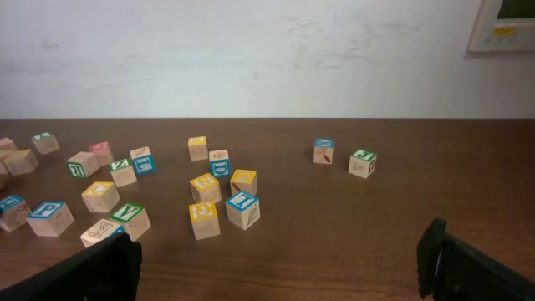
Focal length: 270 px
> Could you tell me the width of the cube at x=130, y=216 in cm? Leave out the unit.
3.9
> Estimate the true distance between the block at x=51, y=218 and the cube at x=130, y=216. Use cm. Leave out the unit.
10.1
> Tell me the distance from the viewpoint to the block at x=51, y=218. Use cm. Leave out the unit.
32.3
